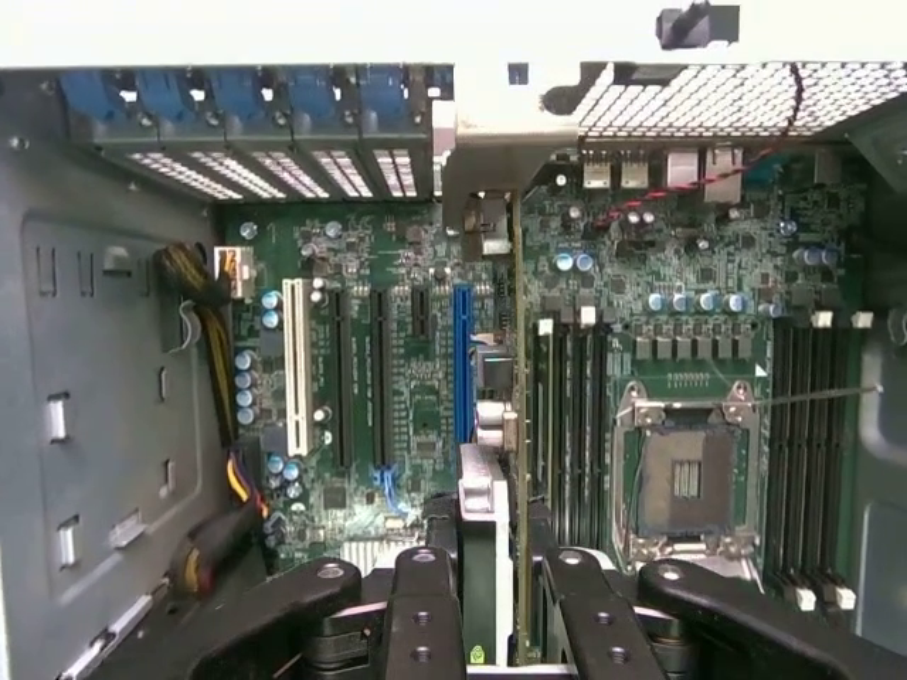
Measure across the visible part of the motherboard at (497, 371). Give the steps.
True span ≈ 27.4 cm
Endpoints: (235, 367), (775, 376)
Span in the image = √((775 − 235)² + (376 − 367)²) = 540 px
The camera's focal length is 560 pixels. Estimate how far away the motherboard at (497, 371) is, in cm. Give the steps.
Distance from the camera = focal length × true span / span in the image = 560 × 27.4 / 540 = 28.4 cm
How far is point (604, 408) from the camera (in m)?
0.283
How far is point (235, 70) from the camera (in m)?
0.151
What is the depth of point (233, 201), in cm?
27.1
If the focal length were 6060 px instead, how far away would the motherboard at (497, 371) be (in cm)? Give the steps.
Distance from the camera = focal length × true span / span in the image = 6060 × 27.4 / 540 = 307.5 cm
